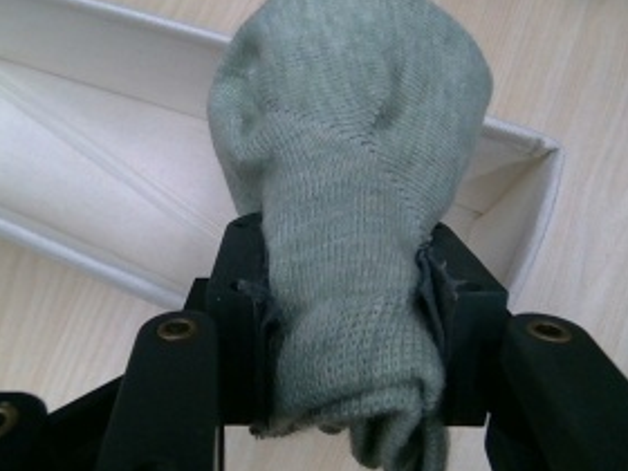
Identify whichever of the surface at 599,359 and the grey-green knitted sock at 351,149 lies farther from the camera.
the grey-green knitted sock at 351,149

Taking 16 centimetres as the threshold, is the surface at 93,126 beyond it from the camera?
yes

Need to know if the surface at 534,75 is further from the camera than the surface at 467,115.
yes

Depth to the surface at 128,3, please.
33.3 centimetres

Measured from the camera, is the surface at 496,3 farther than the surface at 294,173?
yes

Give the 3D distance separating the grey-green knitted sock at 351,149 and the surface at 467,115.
2.9 centimetres

